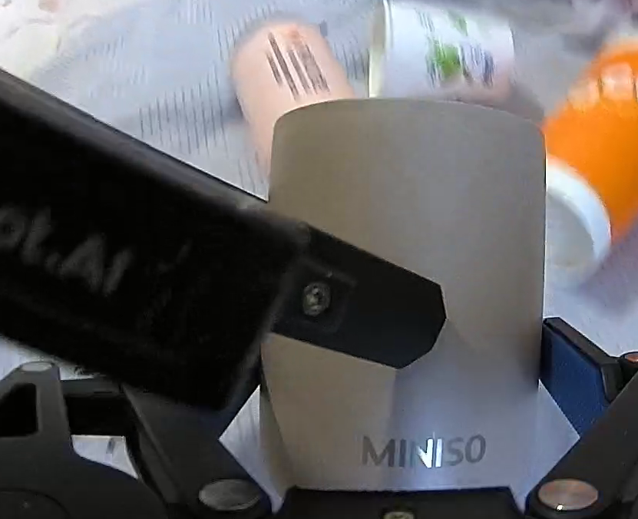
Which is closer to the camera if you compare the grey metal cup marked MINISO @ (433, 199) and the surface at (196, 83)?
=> grey metal cup marked MINISO @ (433, 199)
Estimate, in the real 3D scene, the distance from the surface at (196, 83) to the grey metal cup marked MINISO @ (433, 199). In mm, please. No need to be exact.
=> 298
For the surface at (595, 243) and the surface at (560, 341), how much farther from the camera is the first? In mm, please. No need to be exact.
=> 134
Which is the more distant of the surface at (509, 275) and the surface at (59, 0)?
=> surface at (59, 0)
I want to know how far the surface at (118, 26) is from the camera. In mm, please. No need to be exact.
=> 437
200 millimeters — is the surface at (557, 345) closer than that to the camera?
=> Yep
